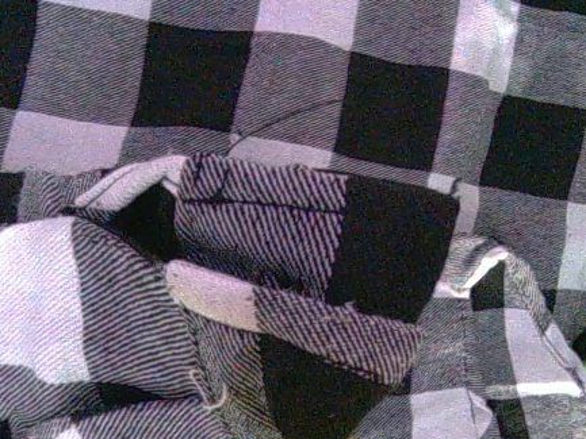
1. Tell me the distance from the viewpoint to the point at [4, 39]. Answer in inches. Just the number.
7.5
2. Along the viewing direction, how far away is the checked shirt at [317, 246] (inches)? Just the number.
3.2
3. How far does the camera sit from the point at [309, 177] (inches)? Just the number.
3.2
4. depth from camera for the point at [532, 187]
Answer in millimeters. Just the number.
224
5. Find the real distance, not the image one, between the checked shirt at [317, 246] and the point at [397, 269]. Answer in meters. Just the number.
0.012
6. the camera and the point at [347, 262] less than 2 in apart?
No
